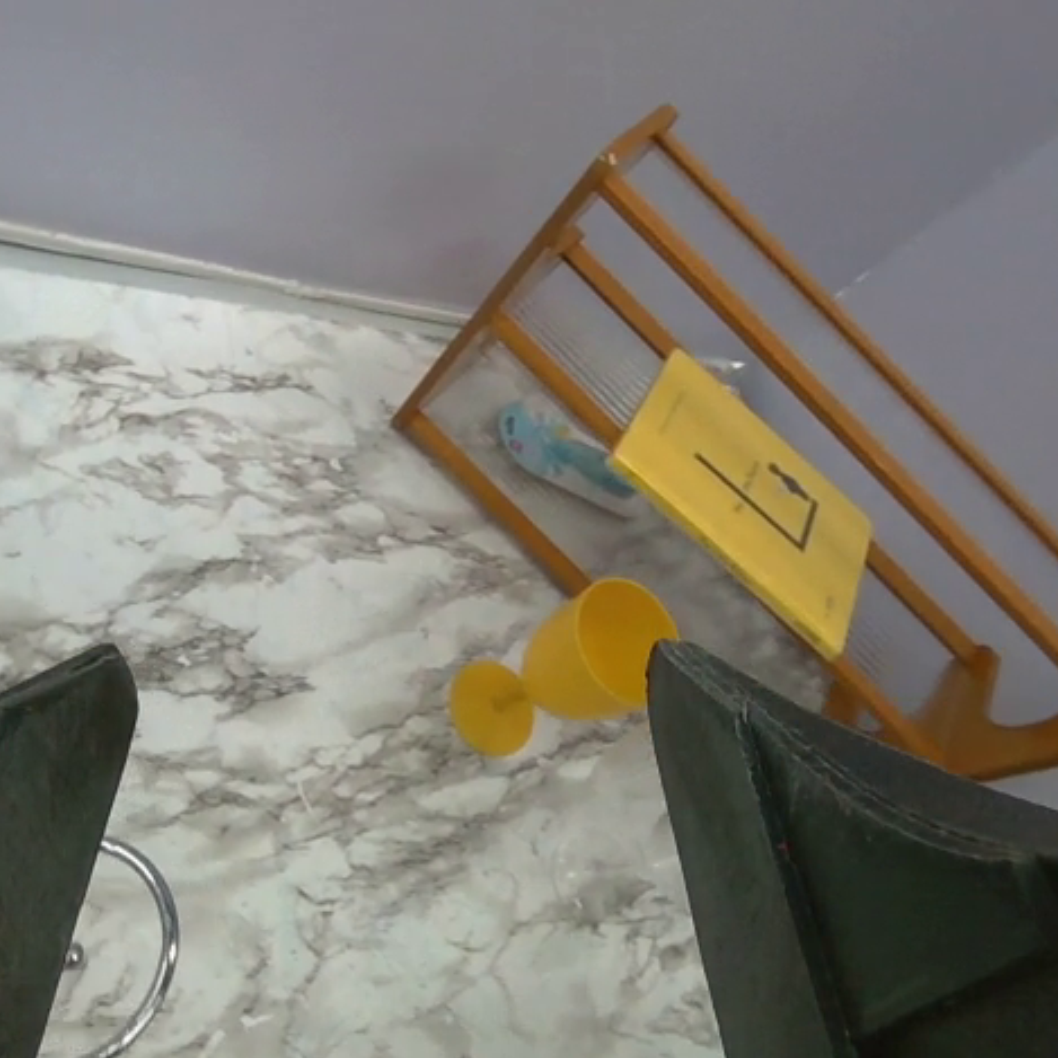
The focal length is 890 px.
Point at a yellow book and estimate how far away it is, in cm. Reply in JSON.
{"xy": [698, 450], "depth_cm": 63.7}
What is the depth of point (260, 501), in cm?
65.7
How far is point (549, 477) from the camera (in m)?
0.783
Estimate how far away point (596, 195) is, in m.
0.527
